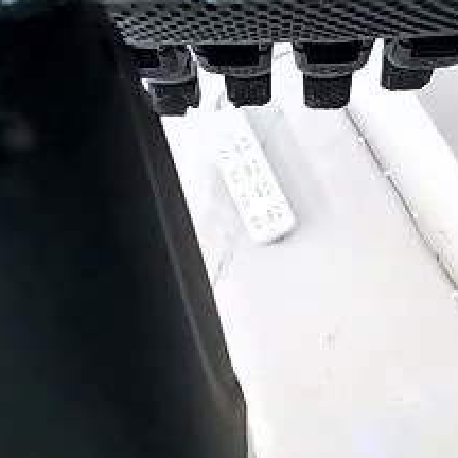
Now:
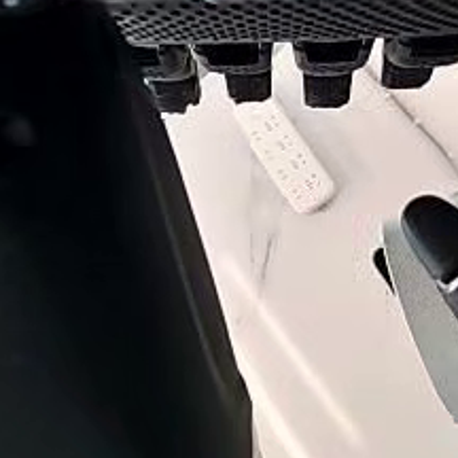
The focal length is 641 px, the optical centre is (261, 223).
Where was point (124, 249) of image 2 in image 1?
on the gripper
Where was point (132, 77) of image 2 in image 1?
on the gripper
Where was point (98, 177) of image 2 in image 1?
on the gripper
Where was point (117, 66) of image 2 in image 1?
on the gripper
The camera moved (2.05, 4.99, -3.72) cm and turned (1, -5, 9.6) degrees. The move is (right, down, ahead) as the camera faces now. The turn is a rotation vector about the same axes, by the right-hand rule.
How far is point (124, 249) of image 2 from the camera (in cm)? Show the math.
In image 1: it moves with the camera, so can't triangulate
Depth ≈ 6.0 cm
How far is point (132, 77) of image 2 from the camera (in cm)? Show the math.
In image 1: it moves with the camera, so can't triangulate
Depth ≈ 6.3 cm
